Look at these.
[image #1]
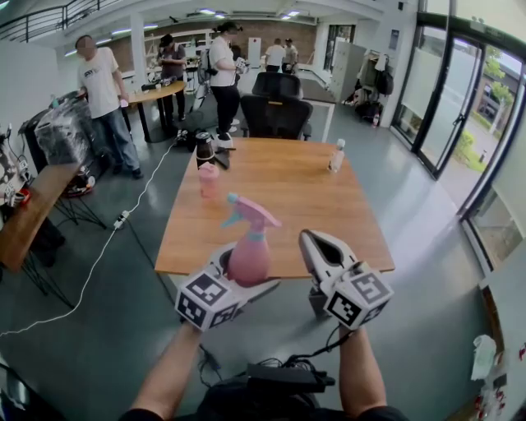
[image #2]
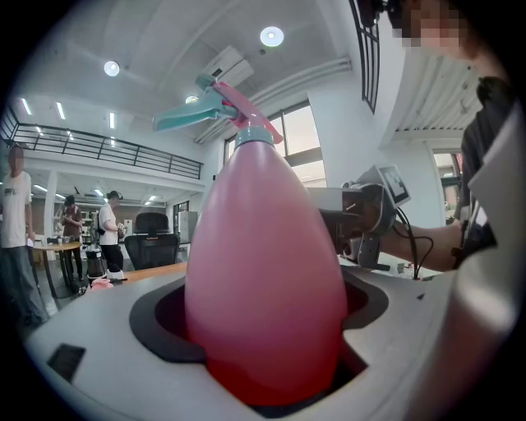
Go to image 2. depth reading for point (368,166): 0.93 metres
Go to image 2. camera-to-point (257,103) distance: 2.14 metres
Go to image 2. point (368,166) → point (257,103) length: 2.44 metres
